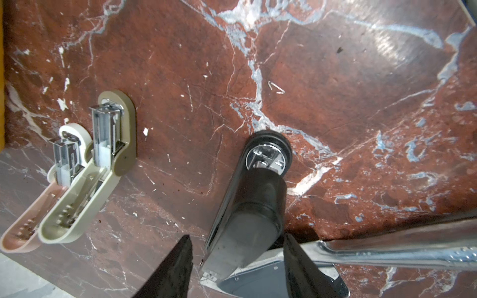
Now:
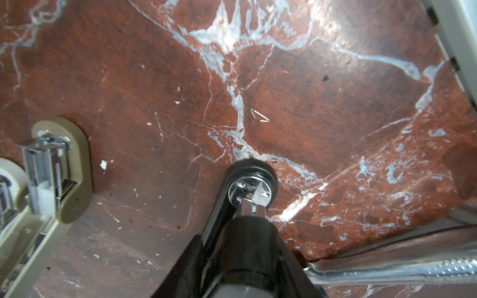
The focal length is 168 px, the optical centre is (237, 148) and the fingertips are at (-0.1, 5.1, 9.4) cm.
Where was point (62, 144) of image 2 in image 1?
[117, 110]
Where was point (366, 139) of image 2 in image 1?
[382, 112]
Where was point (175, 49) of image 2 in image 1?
[206, 29]
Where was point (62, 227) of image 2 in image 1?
[114, 177]
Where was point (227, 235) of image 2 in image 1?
[240, 182]
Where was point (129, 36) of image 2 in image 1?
[171, 20]
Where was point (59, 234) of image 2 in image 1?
[111, 183]
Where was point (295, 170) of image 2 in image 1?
[308, 142]
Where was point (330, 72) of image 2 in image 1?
[344, 44]
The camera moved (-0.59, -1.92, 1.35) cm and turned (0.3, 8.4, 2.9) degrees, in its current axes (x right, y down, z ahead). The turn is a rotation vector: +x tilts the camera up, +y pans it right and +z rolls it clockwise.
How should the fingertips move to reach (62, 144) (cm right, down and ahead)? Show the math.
In image 1: (117, 110)
Lens distortion: small
Without the rotation = (117, 110) rotated by (-0.3, -8.4, -2.9) degrees = (73, 114)
Shift in y = 114 - 144 = -30 px
Pixels from centre = 114 - 148 = -34 px
Depth = (focal length * move down - pixels from centre * move ahead) / shift = (168 * (-1.92) - (-34) * 1.35) / (-30) = (-322.56 - (-45.9)) / (-30) = -276.66 / (-30) = 9.2 cm
Right of the camera = (x - centre x) * depth / focal length = (62 - 237) * 9.2 / 168 = -9.6 cm
Down from the camera = (y - centre y) * depth / focal length = (144 - 148) * 9.2 / 168 = -0.2 cm
Offset = (right, down, depth) - fingertips = (-9.6, -0.2, 9.2) - (-0.1, 5.1, 9.4) = (-9.5, -5.3, -0.2) cm
Would the fingertips close on that exact spot? no
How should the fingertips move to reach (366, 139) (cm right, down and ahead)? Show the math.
In image 1: (382, 112)
Lens distortion: small
Without the rotation = (382, 112) rotated by (-0.3, -8.4, -2.9) degrees = (342, 111)
Shift in y = 111 - 139 = -28 px
Pixels from centre = 111 - 148 = -37 px
Depth = (focal length * move down - pixels from centre * move ahead) / shift = (168 * (-1.92) - (-37) * 1.35) / (-28) = (-322.56 - (-49.95)) / (-28) = -272.61 / (-28) = 9.7 cm
Right of the camera = (x - centre x) * depth / focal length = (366 - 237) * 9.7 / 168 = 7.4 cm
Down from the camera = (y - centre y) * depth / focal length = (139 - 148) * 9.7 / 168 = -0.5 cm
Offset = (right, down, depth) - fingertips = (7.4, -0.5, 9.7) - (-0.1, 5.1, 9.4) = (7.5, -5.6, 0.3) cm
Would the fingertips close on that exact spot? no
